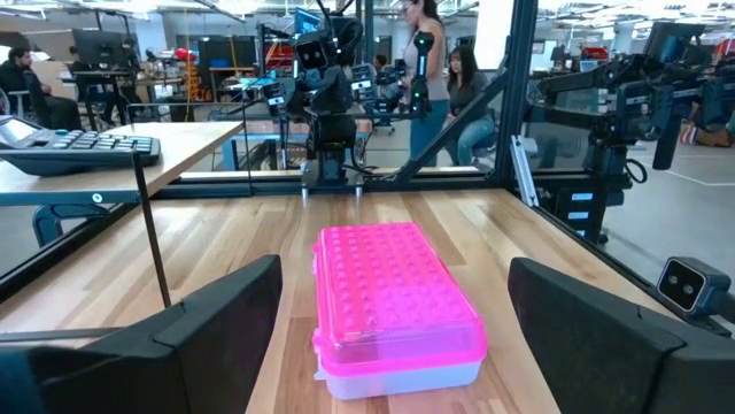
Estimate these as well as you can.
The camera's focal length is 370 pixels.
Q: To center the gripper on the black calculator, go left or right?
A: Left, no doubt.
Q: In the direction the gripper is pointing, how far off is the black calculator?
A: 229 millimeters.
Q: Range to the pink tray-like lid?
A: Looks like 278 millimeters.
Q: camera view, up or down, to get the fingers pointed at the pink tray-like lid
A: Direction: down.
